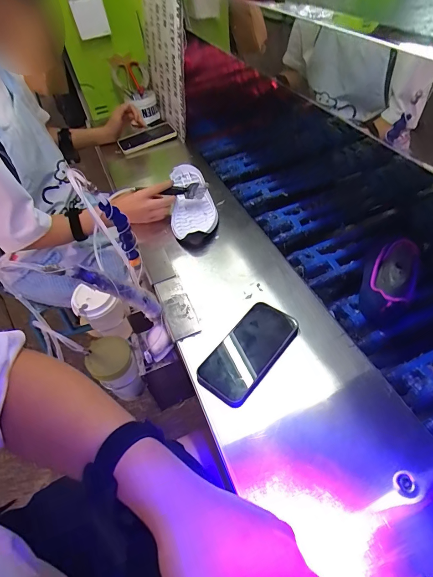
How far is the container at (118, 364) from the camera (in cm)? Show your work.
Edge pixels: (101, 337), (127, 401)
True size parallel to the image plane: about 12.2 cm
Size in pixels = sqrt((127 - 101)^2 + (401 - 337)^2) = 69 px
Focal length: about 340 px
Depth = focal length * true size / size in pixels = 340 * 12.2 / 69 = 60.1 cm
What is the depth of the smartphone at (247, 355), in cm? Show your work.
Edge pixels: (280, 310), (213, 394)
True size parallel to the image plane: about 15.8 cm
Size in pixels = sqrt((280 - 213)^2 + (394 - 310)^2) = 107 px
Depth = focal length * true size / size in pixels = 340 * 15.8 / 107 = 50.2 cm
